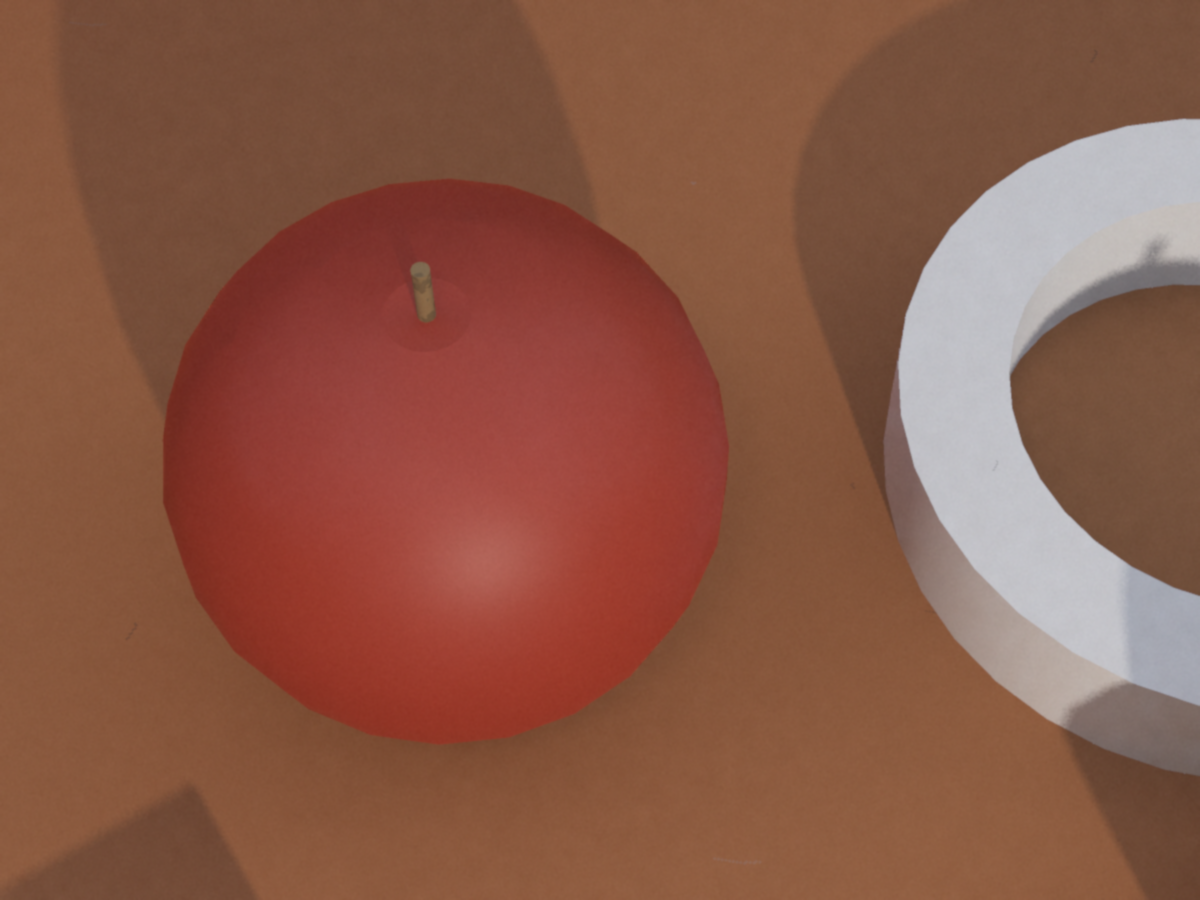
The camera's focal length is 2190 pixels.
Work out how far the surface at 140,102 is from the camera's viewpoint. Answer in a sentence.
The depth is 408 millimetres.
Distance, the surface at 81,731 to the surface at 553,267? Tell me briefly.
Roughly 111 millimetres.
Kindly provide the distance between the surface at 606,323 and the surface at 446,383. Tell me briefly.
Best guess: 25 millimetres.
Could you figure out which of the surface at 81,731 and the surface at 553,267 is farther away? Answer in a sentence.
That's the surface at 81,731.
